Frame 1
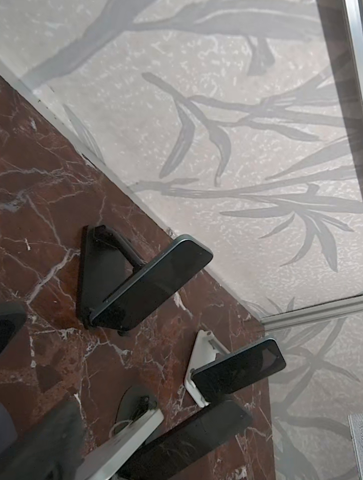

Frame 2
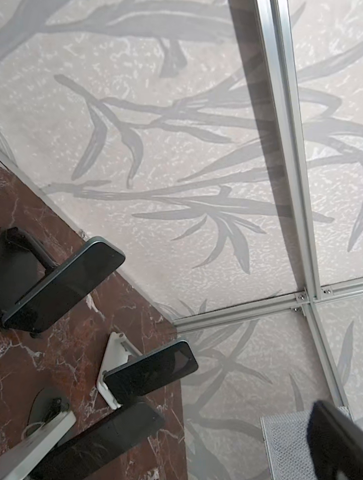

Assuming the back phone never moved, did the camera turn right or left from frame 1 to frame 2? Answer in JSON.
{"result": "right"}

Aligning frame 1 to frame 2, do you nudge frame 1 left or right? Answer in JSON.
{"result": "left"}

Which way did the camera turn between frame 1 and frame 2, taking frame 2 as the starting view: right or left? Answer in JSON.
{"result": "left"}

